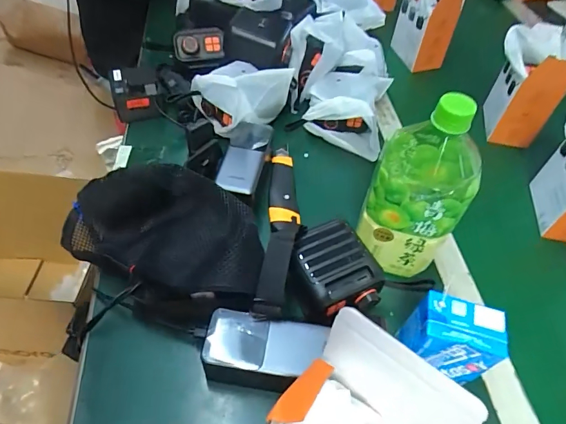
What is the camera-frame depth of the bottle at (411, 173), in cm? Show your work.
Opposite edges: (456, 92), (393, 275)
Real size across the line of sight ~ 19.6 cm
Size in pixels = sqrt((456 - 393)**2 + (275 - 92)**2) = 194 px
Focal length ~ 400 px
Depth = focal length * real size / size in pixels = 400 * 19.6 / 194 = 40.4 cm
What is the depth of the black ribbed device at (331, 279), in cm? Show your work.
Opposite edges: (329, 221), (364, 311)
Real size across the line of sight ~ 10.6 cm
Size in pixels = sqrt((364 - 329)**2 + (311 - 221)**2) = 97 px
Depth = focal length * real size / size in pixels = 400 * 10.6 / 97 = 43.7 cm
